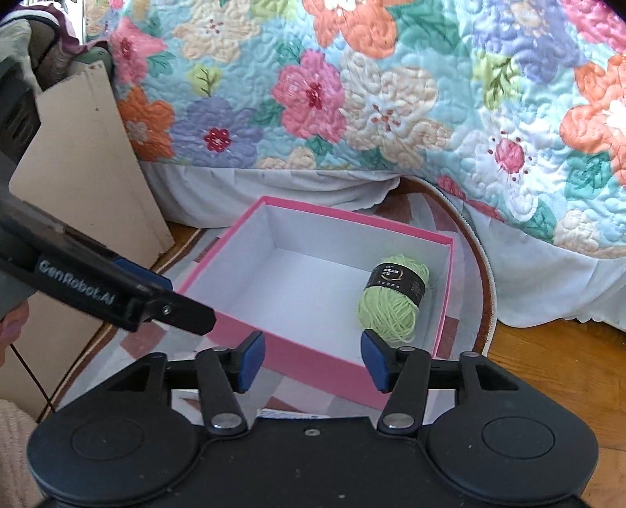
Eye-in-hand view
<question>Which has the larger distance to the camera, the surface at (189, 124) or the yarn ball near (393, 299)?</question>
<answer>the surface at (189, 124)</answer>
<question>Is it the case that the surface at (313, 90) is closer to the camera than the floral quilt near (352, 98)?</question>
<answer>no</answer>
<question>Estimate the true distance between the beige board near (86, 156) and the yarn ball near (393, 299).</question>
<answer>about 47.7 centimeters</answer>
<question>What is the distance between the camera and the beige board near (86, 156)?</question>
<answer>about 31.5 centimeters</answer>
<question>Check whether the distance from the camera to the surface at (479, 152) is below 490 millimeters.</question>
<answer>yes</answer>
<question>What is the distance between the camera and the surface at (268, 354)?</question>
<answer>about 31.3 centimeters</answer>
